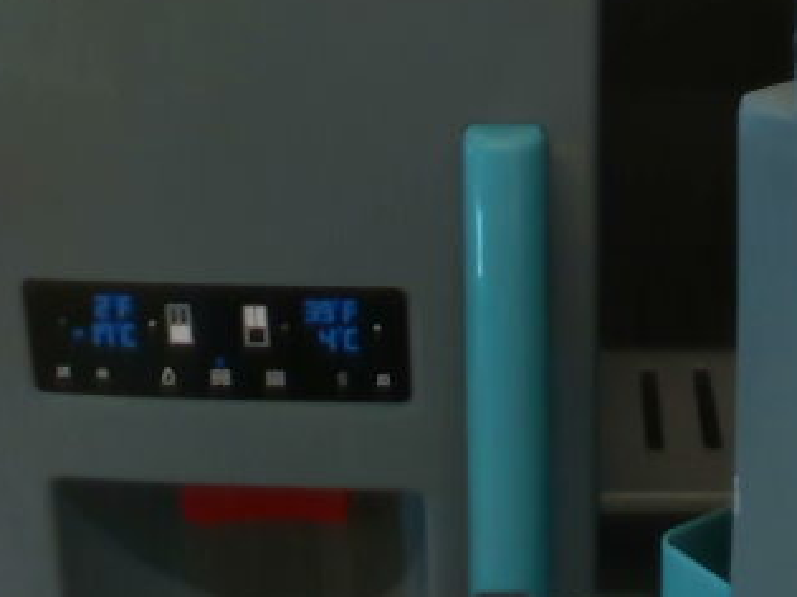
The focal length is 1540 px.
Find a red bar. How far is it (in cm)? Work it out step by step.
Pixel: (266, 504)
Opposite edges: (180, 505), (350, 505)
Size in the image = 350 − 180 = 170 px
True size ≈ 4.1 cm
Distance = focal length × true size ÷ size in the image = 1540 × 4.1 ÷ 170 = 37.1 cm
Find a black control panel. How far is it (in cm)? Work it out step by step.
Pixel: (216, 337)
Opposite edges: (30, 338), (407, 346)
Size in the image = √((407 − 30)² + (346 − 338)²) = 377 px
True size ≈ 8.3 cm
Distance = focal length × true size ÷ size in the image = 1540 × 8.3 ÷ 377 = 33.9 cm
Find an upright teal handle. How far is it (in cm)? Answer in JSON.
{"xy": [507, 355], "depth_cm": 33.4}
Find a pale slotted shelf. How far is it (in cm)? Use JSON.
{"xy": [671, 413], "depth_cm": 41.9}
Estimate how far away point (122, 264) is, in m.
0.339
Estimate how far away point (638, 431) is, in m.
0.407
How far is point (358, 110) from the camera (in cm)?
33.2
